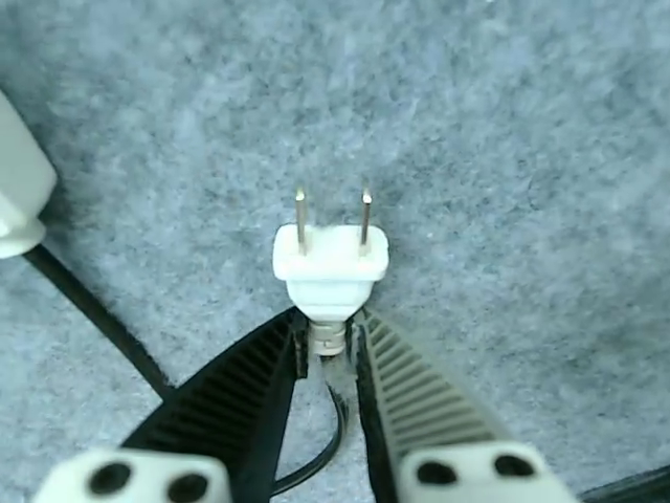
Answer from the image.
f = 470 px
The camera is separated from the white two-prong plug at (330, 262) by ten centimetres.
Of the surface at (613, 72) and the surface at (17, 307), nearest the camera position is the surface at (613, 72).
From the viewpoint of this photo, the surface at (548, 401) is fifteen centimetres away.
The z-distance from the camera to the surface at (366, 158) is nine centimetres.
